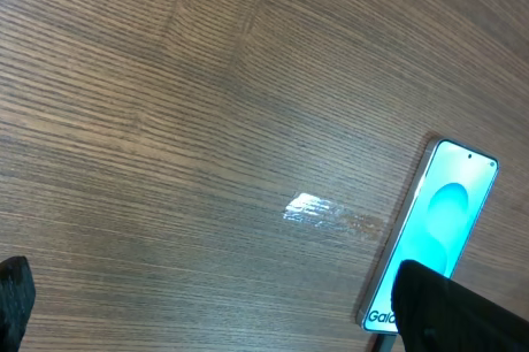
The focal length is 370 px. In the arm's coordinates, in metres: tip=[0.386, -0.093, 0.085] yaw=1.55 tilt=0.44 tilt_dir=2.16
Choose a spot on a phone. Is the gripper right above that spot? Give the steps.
Phone: pixel (454, 177)
Spot straight below the gripper: (145, 173)
Offset right in the picture ~ 0.211 m
Offset up in the picture ~ -0.021 m
Picture right, in the arm's axes = (cos(yaw), sin(yaw)) = (cos(1.55), sin(1.55)) = (0.021, 1.000)
Picture up, in the arm's axes = (-sin(yaw), cos(yaw)) = (-1.000, 0.021)
Move = offset right * picture right + offset up * picture up = 0.211 * (0.021, 1.000) + (-0.021) * (-1.000, 0.021) = (0.025, 0.211) m
Goal = tip + move = (0.386, -0.093) + (0.025, 0.211) = (0.411, 0.118) m
Distance to move = sqrt(0.025**2 + 0.211**2) = 0.212 m
Lined up (within 0.02 m)? 0.212 >= 0.02, so no
